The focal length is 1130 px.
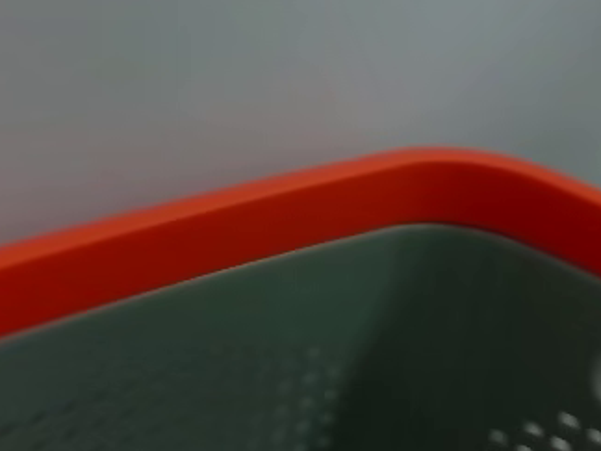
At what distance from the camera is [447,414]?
0.401 m

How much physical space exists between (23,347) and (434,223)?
14.8cm

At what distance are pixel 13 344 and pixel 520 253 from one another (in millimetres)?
168

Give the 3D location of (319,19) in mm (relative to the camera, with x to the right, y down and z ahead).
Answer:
(6, -64, 349)

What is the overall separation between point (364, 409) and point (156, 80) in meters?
0.150

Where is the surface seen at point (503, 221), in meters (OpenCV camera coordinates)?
(0.065, -0.001, 0.373)

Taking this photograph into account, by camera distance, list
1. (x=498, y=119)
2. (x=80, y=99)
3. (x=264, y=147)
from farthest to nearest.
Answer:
1. (x=498, y=119)
2. (x=264, y=147)
3. (x=80, y=99)

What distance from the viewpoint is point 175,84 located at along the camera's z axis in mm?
321

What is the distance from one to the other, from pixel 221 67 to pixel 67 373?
0.326 ft

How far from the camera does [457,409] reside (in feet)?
1.312

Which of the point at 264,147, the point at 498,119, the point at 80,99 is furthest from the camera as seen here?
the point at 498,119

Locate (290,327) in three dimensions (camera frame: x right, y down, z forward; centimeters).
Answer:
(-0.3, 3.3, 36.2)

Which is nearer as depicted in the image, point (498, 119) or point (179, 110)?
point (179, 110)

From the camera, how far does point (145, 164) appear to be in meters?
0.328

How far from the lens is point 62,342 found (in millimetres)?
302

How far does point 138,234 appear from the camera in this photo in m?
0.304

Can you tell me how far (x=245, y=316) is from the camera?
346 millimetres

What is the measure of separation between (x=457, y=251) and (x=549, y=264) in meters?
0.030

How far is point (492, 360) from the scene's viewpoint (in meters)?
0.389

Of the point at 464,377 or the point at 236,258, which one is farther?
the point at 464,377

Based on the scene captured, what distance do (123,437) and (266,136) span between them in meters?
0.103

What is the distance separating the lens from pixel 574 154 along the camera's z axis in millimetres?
486

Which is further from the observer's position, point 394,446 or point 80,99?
point 394,446
